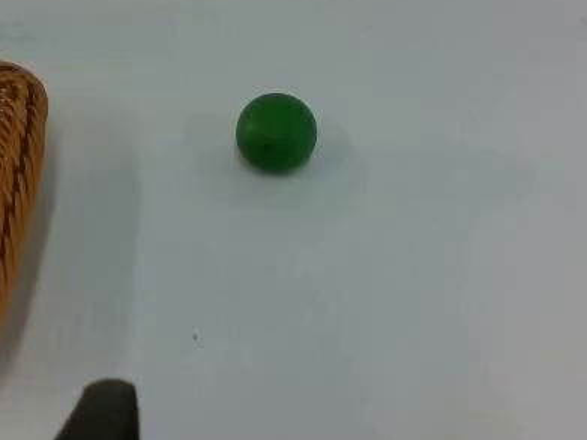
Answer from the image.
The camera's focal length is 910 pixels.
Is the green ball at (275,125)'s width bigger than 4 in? No.
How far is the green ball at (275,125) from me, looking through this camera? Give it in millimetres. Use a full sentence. The distance from the camera to the green ball at (275,125) is 490 mm.
